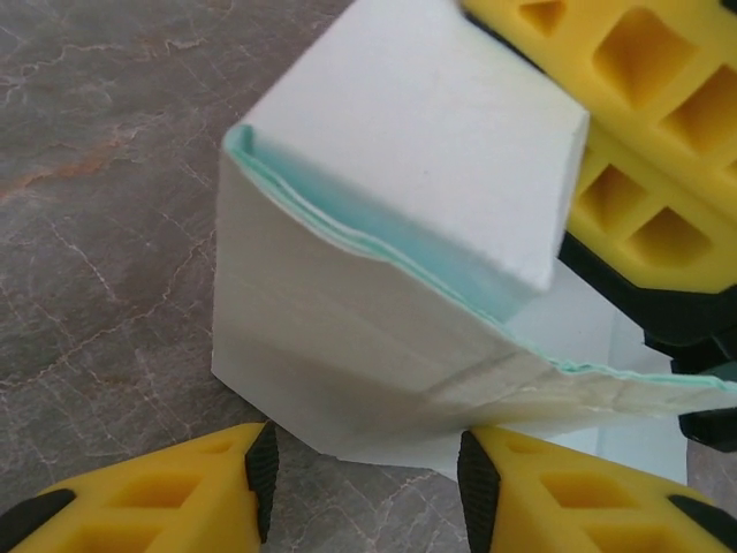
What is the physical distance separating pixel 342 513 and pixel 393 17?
129 mm

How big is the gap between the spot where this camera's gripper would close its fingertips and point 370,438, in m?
0.021

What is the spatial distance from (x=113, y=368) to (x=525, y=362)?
11.4 centimetres

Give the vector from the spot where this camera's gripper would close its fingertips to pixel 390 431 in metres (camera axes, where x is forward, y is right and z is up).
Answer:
(0.011, 0.005, -0.001)

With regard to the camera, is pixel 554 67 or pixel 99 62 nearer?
pixel 554 67

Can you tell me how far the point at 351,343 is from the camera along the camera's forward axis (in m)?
0.074

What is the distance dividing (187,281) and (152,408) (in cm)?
3.9

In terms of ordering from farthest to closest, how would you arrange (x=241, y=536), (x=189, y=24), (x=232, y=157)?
(x=189, y=24), (x=241, y=536), (x=232, y=157)

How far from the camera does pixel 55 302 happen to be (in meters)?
0.128

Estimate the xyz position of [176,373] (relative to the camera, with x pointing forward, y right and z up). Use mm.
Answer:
(133, -55, -28)

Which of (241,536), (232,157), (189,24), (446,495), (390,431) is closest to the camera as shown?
(232,157)

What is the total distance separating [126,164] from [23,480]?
0.318 feet

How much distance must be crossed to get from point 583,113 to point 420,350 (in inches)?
1.66

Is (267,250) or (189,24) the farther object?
(189,24)

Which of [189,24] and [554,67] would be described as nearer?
[554,67]

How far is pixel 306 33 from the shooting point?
20.4 centimetres

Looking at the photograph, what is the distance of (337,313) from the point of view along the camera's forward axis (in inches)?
2.66

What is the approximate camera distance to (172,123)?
0.533 feet

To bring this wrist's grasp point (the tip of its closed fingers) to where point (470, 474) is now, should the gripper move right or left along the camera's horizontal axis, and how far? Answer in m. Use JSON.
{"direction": "right", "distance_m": 0.020}

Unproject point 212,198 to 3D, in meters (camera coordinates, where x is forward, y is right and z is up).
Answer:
(0.157, -0.052, 0.027)

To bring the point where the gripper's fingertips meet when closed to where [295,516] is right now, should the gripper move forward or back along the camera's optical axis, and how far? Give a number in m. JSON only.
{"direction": "forward", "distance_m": 0.036}

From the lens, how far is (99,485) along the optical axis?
66 millimetres

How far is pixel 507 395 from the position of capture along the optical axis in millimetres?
73

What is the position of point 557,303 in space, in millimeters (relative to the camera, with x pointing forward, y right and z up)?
(197, 85, -11)

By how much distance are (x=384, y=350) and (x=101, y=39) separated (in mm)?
168

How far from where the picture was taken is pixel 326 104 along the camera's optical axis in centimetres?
5.4

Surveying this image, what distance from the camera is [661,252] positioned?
0.250 ft
